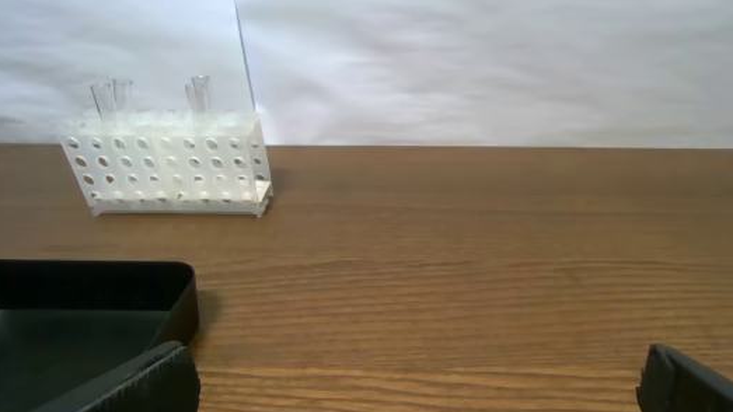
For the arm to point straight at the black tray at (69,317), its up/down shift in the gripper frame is 14.7 cm down.
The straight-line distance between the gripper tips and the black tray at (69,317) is 36.1 cm.
